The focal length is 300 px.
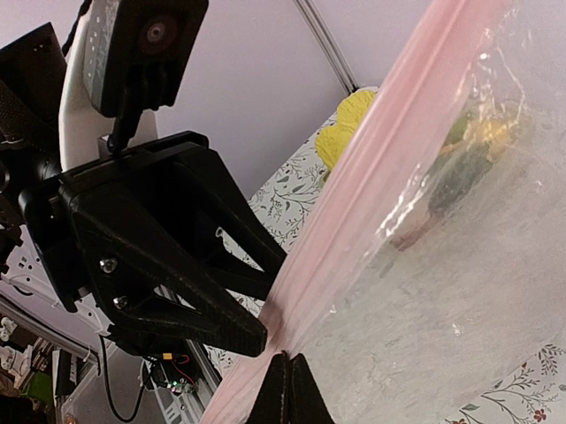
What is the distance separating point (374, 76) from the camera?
2.365 ft

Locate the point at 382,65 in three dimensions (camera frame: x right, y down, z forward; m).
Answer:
(0.245, -0.361, 0.667)

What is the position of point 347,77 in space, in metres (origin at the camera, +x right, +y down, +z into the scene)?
(0.178, -0.378, 0.788)

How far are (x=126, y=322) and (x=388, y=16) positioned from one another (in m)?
0.691

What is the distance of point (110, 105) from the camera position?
0.088 meters

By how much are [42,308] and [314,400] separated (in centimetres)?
75.1

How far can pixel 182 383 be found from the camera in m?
0.426

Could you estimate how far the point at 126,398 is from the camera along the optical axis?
0.479 m

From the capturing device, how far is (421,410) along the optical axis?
0.242 metres

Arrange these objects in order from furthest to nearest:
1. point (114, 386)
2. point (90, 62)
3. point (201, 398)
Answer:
point (114, 386)
point (201, 398)
point (90, 62)

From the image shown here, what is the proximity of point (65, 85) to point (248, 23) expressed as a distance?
64.8 centimetres

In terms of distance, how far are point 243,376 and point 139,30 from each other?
12.9 cm

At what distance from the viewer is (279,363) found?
8.3 centimetres

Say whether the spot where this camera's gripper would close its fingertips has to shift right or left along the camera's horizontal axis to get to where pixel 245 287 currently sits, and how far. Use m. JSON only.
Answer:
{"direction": "left", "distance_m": 0.018}

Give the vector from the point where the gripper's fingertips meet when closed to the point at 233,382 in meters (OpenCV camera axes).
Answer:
(-0.023, 0.020, 0.018)

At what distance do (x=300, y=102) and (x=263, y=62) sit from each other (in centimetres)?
14.8

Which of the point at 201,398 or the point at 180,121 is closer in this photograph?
the point at 201,398

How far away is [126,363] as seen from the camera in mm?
550

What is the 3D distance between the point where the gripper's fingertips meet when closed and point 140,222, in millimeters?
70

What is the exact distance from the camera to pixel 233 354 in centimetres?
43.7

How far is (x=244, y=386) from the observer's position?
107 mm

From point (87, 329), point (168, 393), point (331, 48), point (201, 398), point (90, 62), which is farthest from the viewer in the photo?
point (331, 48)

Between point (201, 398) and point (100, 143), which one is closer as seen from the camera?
point (100, 143)

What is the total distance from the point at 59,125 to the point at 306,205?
0.497 meters

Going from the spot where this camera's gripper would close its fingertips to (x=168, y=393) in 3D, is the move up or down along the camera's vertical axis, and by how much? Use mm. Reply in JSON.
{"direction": "down", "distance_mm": 274}

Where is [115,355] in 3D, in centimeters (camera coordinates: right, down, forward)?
(-40.5, 34.8, 58.9)
